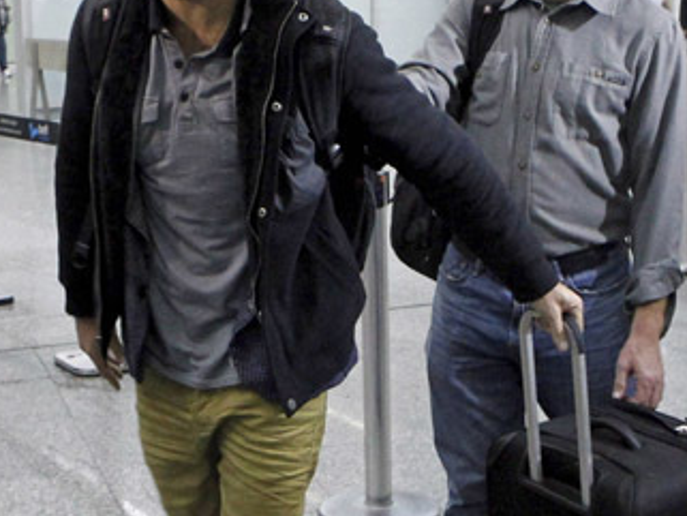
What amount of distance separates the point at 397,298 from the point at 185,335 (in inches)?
193

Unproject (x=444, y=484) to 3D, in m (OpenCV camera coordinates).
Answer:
(0.29, 0.67, 4.63)

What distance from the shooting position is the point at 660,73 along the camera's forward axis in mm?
2855

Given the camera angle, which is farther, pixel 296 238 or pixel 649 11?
pixel 649 11

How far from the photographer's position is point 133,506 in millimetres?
4484

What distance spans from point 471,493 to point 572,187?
62 cm

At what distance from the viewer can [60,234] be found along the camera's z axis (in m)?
2.67

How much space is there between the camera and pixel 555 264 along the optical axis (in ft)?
9.43

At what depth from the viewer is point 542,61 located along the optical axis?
286cm

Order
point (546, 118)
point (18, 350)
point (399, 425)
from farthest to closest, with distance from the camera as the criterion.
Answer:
1. point (18, 350)
2. point (399, 425)
3. point (546, 118)

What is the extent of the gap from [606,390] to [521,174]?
0.45 meters

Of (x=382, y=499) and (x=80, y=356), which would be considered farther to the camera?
(x=80, y=356)

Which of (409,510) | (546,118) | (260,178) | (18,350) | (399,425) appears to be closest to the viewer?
(260,178)

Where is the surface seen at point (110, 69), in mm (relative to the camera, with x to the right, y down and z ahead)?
(-364, -294, 2436)

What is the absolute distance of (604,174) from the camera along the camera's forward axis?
9.52 ft

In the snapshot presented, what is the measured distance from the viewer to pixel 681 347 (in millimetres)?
6294

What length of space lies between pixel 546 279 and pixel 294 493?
533mm

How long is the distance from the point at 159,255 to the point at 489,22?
836 mm

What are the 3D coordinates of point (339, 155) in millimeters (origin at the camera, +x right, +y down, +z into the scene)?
(-7, -164, 2511)

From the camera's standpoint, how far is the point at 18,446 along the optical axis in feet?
16.8

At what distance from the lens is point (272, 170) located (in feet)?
7.75

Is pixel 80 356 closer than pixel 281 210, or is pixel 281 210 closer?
pixel 281 210

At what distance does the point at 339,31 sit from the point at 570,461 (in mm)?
777
